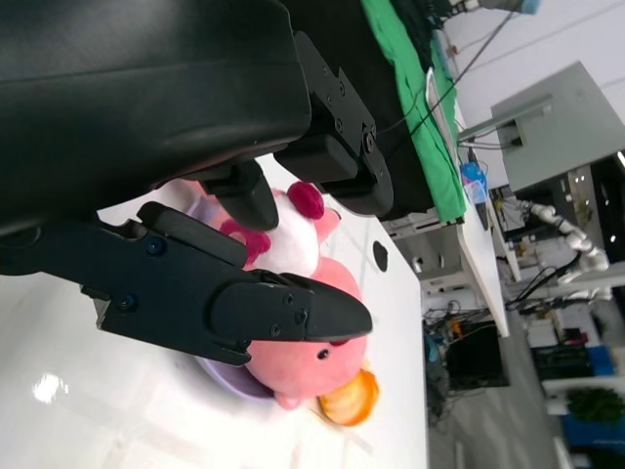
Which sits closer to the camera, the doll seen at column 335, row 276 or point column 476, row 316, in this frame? the doll seen at column 335, row 276
